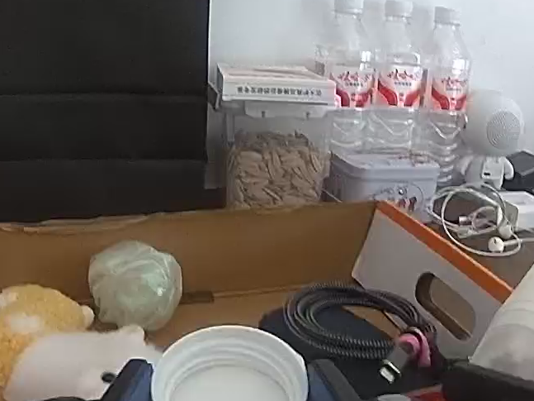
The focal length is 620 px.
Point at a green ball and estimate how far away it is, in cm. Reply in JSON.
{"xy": [134, 281], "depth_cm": 37.5}
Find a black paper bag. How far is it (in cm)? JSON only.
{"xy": [78, 35], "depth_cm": 52.7}
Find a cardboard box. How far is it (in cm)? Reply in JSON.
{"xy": [409, 241], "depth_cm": 42.8}
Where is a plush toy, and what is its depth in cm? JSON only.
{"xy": [25, 348], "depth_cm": 28.4}
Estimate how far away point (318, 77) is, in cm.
53.0
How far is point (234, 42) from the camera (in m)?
0.659
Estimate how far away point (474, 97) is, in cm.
69.6
